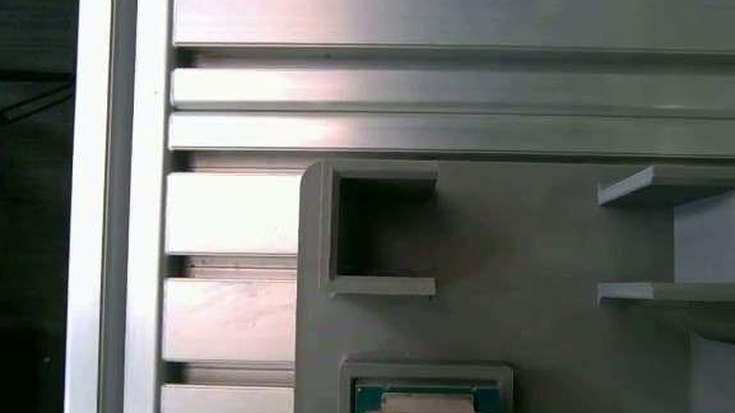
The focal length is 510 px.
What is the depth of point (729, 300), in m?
0.142
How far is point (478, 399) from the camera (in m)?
0.164
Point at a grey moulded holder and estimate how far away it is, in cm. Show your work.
Position in the image: (720, 207)
Endpoints: (682, 167), (682, 300)
Size in pixels = 300 - 167 = 133 px
True size ≈ 3.8 cm
Depth = focal length · true size / size in pixels = 510 · 3.8 / 133 = 14.6 cm
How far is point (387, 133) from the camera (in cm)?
19.0
